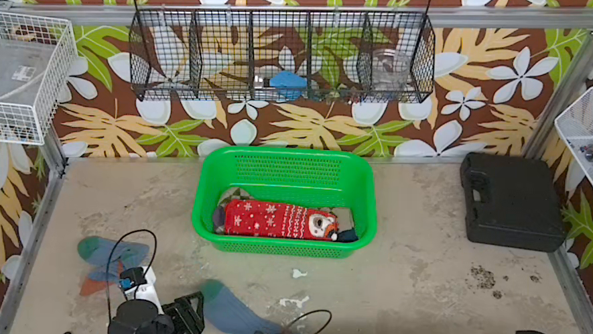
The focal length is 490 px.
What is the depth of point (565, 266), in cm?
109.0
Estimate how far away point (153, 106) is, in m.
1.141
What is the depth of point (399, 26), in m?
0.955
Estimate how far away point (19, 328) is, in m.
0.959
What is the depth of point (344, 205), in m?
1.125
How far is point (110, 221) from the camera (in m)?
1.112
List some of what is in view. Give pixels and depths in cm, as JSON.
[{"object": "cream purple striped sock", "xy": [346, 232], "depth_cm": 105.4}, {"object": "red christmas sock", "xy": [240, 216], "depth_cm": 106.0}, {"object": "brown argyle sock", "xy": [236, 192], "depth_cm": 111.4}, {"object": "black plastic tool case", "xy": [513, 201], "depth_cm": 109.8}, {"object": "green plastic basket", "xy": [310, 202], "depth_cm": 114.0}, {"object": "black wire shelf basket", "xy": [212, 45], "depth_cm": 99.7}]
